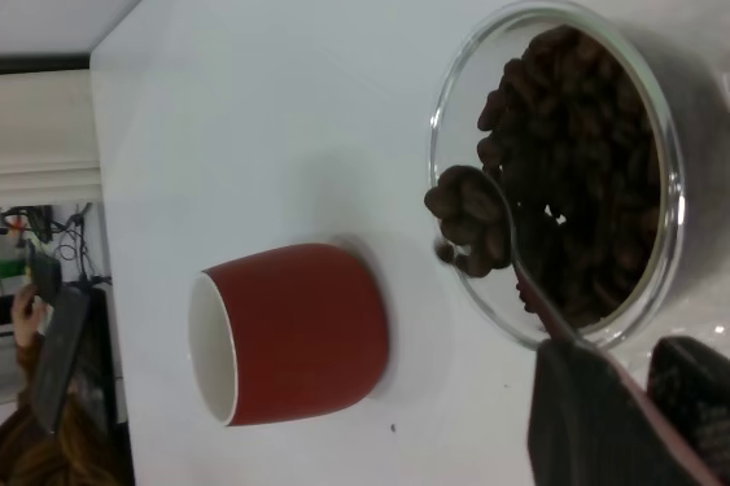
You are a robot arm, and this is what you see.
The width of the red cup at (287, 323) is 10.8 centimeters.
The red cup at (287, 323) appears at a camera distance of 38.2 centimeters.
